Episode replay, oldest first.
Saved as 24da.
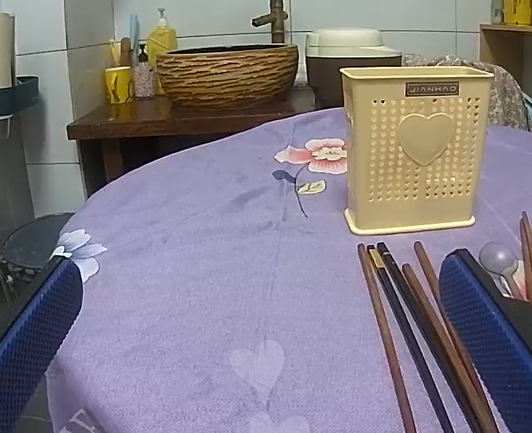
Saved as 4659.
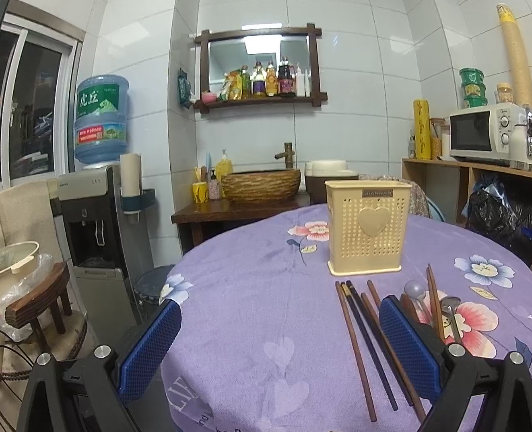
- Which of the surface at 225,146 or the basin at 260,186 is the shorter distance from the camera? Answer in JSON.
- {"value": "basin at 260,186"}
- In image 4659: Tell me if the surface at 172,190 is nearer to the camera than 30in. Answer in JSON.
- {"value": false}
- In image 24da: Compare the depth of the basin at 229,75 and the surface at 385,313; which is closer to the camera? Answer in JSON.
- {"value": "surface at 385,313"}
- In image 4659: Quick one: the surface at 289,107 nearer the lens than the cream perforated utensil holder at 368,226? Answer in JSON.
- {"value": false}
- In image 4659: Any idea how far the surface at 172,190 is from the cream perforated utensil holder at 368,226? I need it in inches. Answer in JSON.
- {"value_in": 36.5}
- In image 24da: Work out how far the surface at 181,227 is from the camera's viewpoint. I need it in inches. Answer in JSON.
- {"value_in": 17.7}
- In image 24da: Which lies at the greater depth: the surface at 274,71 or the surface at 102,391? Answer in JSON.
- {"value": "surface at 274,71"}
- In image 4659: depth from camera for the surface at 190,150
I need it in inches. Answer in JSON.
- {"value_in": 51.8}
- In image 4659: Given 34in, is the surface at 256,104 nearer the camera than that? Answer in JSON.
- {"value": false}
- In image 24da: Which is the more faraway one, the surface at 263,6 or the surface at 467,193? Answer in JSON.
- {"value": "surface at 263,6"}
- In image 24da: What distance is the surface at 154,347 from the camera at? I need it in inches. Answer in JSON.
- {"value_in": 11.4}
